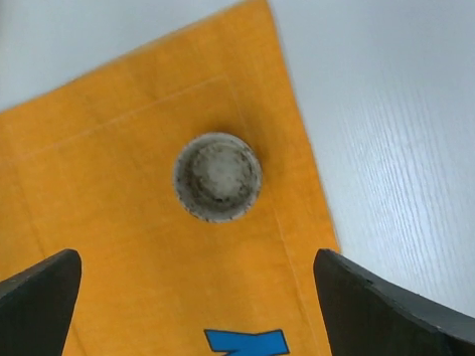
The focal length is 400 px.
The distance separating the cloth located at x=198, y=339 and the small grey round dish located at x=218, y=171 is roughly 0.168 metres.
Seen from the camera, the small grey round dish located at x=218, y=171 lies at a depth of 0.345 metres.
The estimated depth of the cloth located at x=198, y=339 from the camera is 0.387 metres.
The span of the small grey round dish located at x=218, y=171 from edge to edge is 0.071 metres.
